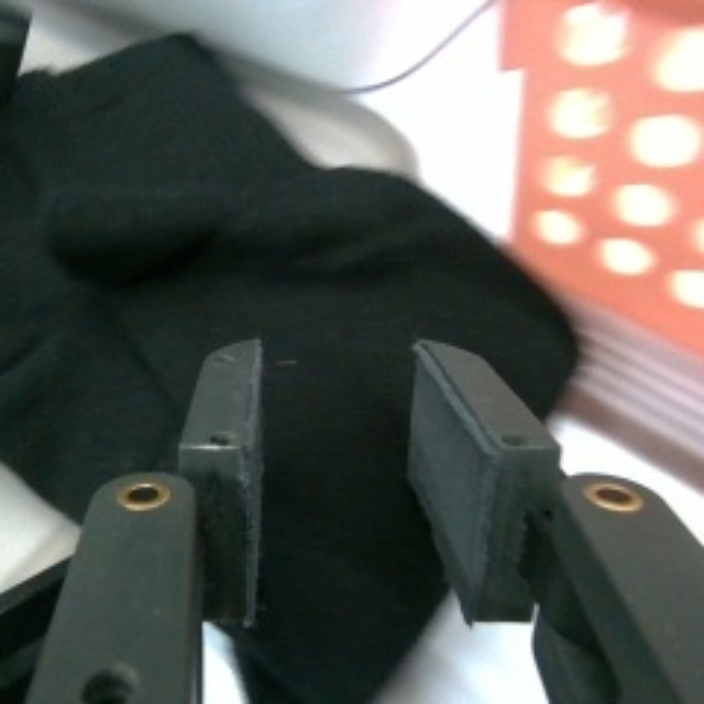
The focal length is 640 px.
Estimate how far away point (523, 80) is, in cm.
11.4
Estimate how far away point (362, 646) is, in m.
0.094
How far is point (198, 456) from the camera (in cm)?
7.4
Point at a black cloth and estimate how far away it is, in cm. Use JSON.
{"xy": [130, 236], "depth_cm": 16.5}
